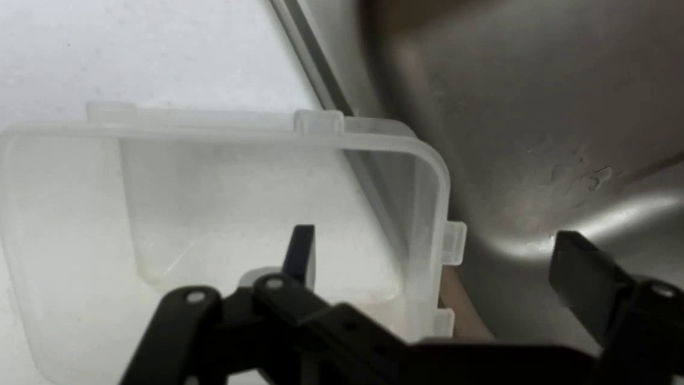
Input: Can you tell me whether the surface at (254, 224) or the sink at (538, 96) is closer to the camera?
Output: surface at (254, 224)
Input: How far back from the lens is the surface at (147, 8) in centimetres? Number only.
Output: 21.9
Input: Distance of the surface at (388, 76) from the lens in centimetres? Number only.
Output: 38.4
